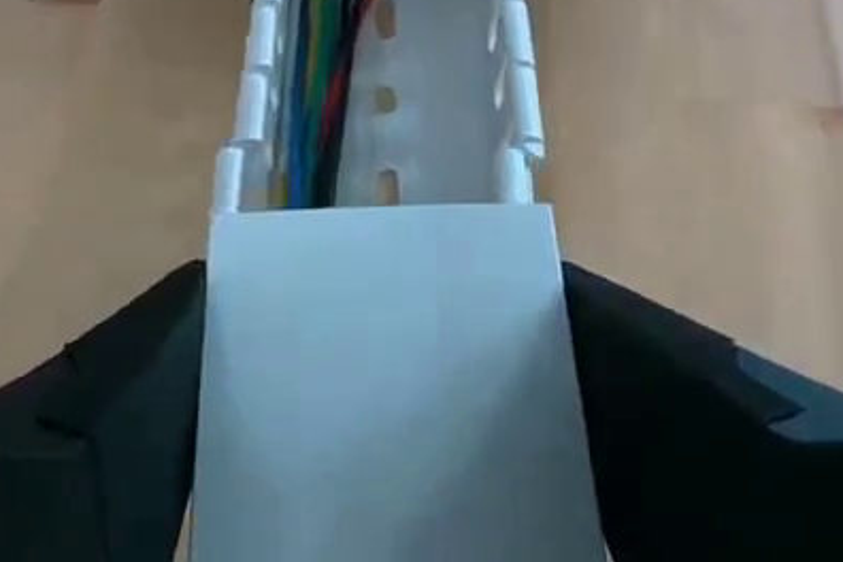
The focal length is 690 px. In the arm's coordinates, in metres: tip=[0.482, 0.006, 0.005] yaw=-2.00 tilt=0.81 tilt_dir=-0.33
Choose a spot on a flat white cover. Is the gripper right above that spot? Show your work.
Flat white cover: at (386, 354)
Going straight down, the gripper lands at: (400, 300)
Error right in the picture ≈ -0.002 m
Error up in the picture ≈ -0.011 m
Picture right, in the arm's axes = (cos(yaw), sin(yaw)) = (cos(-2.00), sin(-2.00)) = (-0.416, -0.909)
Picture up, in the arm's axes = (-sin(yaw), cos(yaw)) = (0.909, -0.416)
Move = error right × picture right + error up × picture up = -0.002 × (-0.416, -0.909) + (-0.011) × (0.909, -0.416) = (-0.009, 0.006) m
Target = tip + move = (0.482, 0.006) + (-0.009, 0.006) = (0.473, 0.012) m
Length of the move = √((-0.009)² + 0.006²) = 0.011 m
Lined up (within 0.02 m)? 0.011 < 0.02, so yes
